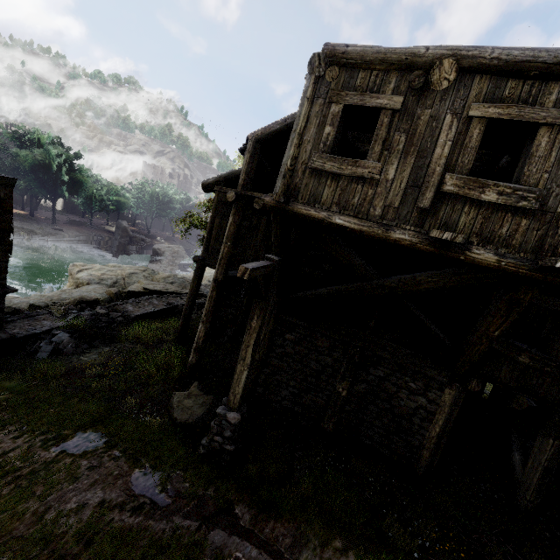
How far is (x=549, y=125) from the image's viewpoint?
13.7 ft

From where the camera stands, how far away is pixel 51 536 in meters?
4.11

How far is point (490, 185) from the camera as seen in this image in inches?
173

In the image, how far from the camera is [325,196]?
17.8ft

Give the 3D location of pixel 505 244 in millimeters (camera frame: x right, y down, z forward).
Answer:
(3571, -562, 4438)

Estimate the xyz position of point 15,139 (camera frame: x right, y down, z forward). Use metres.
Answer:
(-36.01, -19.11, 38.09)

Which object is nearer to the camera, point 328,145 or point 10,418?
point 328,145

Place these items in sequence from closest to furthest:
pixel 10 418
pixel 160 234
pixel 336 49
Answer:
1. pixel 336 49
2. pixel 10 418
3. pixel 160 234

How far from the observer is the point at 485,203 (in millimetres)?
4516

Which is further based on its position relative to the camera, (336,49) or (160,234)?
(160,234)

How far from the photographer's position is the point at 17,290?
9.77 meters

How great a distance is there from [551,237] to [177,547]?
7417 millimetres

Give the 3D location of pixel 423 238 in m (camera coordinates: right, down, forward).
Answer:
(2.43, -0.71, 4.76)

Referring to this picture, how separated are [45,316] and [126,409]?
28.8ft

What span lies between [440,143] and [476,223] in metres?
1.45

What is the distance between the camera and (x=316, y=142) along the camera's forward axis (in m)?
5.44

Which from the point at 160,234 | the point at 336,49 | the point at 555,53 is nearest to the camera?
the point at 555,53

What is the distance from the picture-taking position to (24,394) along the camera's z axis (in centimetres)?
729

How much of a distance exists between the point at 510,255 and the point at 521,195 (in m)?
0.92

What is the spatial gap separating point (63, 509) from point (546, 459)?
9739 mm

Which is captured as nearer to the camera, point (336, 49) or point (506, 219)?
point (506, 219)

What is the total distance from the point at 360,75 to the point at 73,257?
41.0 meters

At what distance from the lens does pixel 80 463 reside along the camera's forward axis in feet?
17.9
